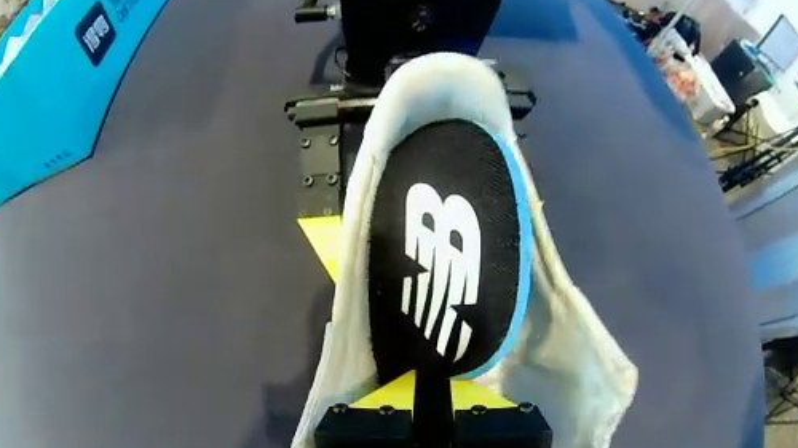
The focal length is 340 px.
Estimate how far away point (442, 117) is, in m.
0.10
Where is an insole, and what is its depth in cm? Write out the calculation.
Location: (449, 220)
Endpoints: (443, 122), (455, 375)
Span in pixels = sqrt((455 - 443)^2 + (375 - 122)^2) = 253 px
Real span ≈ 8.4 cm
Distance from the camera = focal length * real span / span in pixels = 340 * 8.4 / 253 = 11.3 cm
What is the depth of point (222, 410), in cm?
15.0
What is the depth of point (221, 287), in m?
0.17
